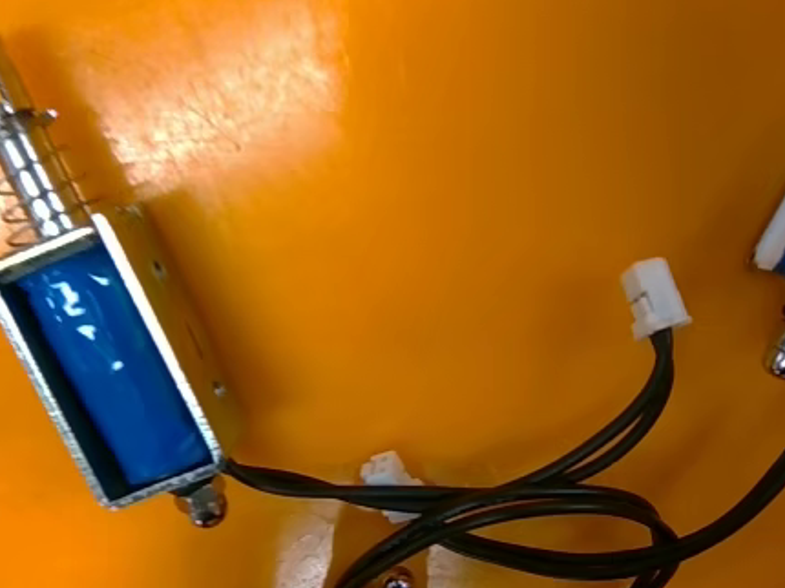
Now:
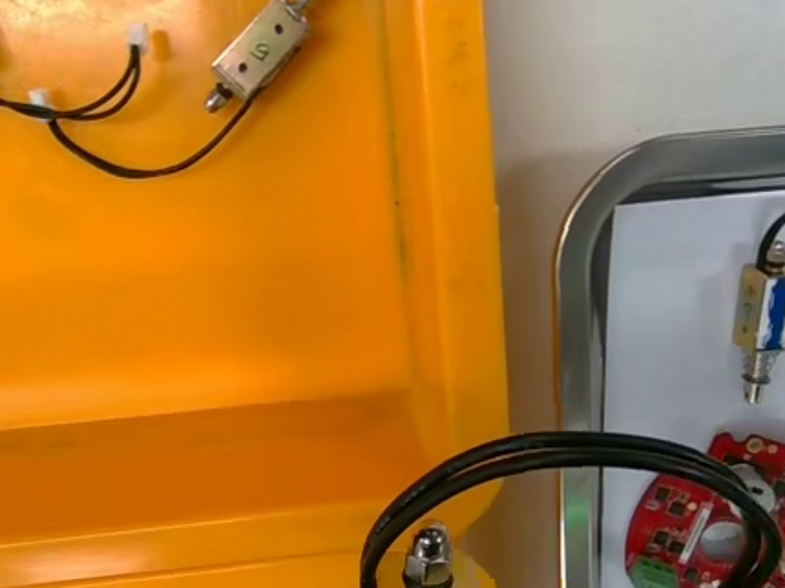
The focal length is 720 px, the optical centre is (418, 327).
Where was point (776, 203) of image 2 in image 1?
out of view
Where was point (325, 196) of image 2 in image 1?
out of view
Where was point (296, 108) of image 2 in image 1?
out of view
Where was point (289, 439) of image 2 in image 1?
out of view
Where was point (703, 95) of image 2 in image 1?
out of view
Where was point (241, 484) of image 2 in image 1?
out of view
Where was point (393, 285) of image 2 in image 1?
out of view
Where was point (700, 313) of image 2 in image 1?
out of view
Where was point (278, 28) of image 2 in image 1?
out of view
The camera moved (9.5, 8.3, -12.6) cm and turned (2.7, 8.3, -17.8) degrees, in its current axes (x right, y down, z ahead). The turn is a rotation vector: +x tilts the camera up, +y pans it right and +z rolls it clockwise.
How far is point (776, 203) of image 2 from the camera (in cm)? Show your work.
In image 1: out of view, so can't triangulate
Estimated depth ≈ 24.8 cm
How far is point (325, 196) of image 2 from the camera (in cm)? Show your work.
In image 1: out of view, so can't triangulate
Estimated depth ≈ 23.7 cm
